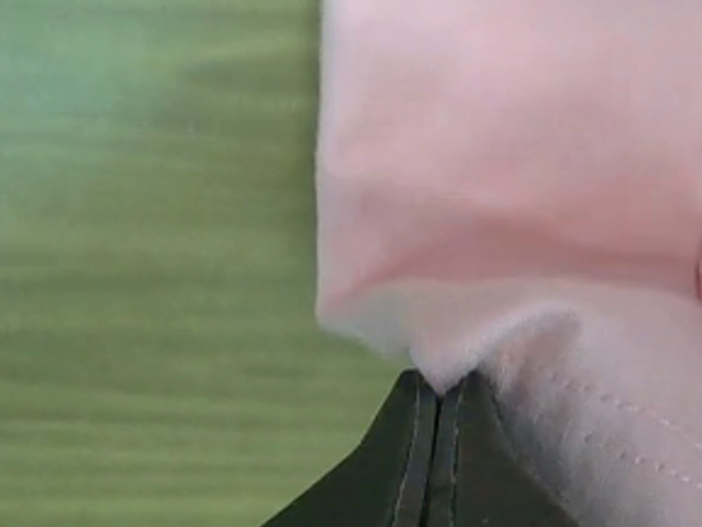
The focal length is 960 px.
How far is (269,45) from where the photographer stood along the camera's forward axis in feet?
0.661

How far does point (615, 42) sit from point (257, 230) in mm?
89

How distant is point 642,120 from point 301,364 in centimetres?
9.9

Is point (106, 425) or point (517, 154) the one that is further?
point (106, 425)

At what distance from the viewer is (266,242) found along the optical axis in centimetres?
22.0

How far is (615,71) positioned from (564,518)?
0.132 m

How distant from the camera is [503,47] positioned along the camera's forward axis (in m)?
0.196

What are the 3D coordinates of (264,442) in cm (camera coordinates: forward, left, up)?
(24.4, 2.1, -4.5)

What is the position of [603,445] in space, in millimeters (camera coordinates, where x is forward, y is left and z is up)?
(151, -41, -29)

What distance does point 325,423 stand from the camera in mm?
242

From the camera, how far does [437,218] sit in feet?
0.684

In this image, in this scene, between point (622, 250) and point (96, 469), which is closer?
point (622, 250)

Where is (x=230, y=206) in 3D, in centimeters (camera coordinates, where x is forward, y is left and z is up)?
(21.6, 2.6, 1.3)

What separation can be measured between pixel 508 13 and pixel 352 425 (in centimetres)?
10.9

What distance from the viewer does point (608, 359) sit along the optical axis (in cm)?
15.8

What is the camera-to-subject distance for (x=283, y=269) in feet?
0.733

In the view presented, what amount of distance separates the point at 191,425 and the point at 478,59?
114 mm

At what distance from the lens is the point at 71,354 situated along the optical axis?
0.233m

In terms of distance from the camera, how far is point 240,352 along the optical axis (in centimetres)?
23.3

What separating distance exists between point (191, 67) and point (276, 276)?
0.051m
